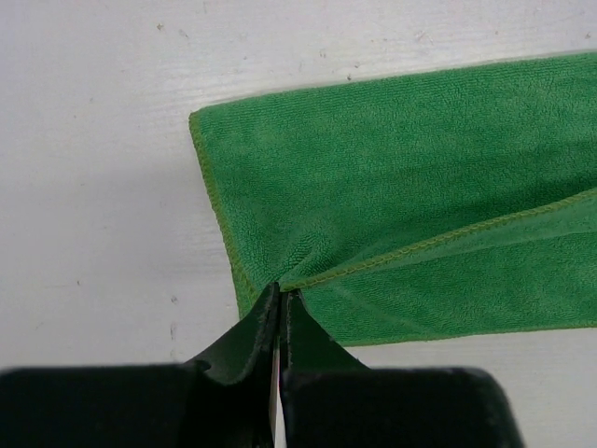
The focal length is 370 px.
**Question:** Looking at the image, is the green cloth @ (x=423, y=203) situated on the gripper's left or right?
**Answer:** right

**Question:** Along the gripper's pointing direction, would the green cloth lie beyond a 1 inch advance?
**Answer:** yes

